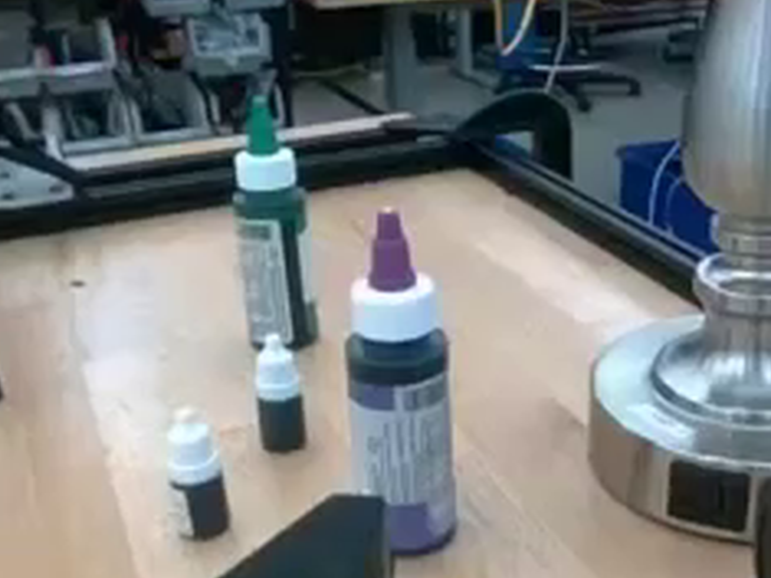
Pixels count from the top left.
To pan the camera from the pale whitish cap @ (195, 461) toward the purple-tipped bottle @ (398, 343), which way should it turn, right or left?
Right.

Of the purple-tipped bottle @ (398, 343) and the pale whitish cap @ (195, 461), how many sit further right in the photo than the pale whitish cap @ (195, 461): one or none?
One.

